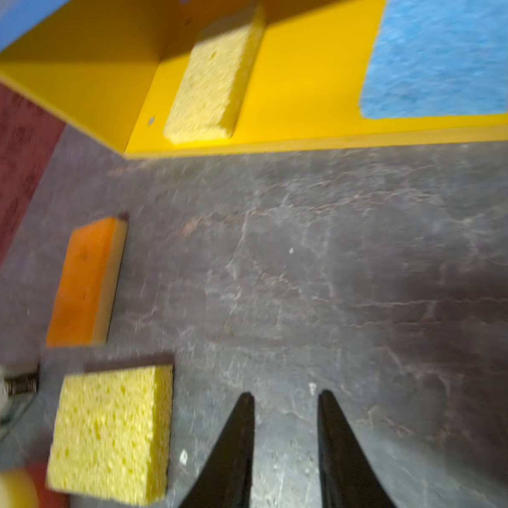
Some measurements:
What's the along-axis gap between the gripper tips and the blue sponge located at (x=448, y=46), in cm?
Around 12.1 centimetres forward.
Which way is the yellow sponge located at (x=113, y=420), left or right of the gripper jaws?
Pretty sure it's left.
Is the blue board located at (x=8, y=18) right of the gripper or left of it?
Left, no doubt.
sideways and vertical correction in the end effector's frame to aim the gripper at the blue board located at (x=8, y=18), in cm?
To center the blue board located at (x=8, y=18) on the tool axis, the gripper moves 16.8 centimetres to the left and 12.8 centimetres up.
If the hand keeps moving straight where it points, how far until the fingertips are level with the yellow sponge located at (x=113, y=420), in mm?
The yellow sponge located at (x=113, y=420): 71 millimetres.
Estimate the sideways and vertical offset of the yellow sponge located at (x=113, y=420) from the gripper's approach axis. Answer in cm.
It's 12.4 centimetres to the left and 11.2 centimetres down in the gripper's frame.
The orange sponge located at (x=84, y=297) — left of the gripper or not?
Yes
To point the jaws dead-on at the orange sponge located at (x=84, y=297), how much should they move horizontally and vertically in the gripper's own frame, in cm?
To line the gripper up with the orange sponge located at (x=84, y=297) in its own frame, it should move 18.5 centimetres to the left and 6.9 centimetres down.
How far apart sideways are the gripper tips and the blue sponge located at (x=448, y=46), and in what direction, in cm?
About 9.0 centimetres to the right, I think.
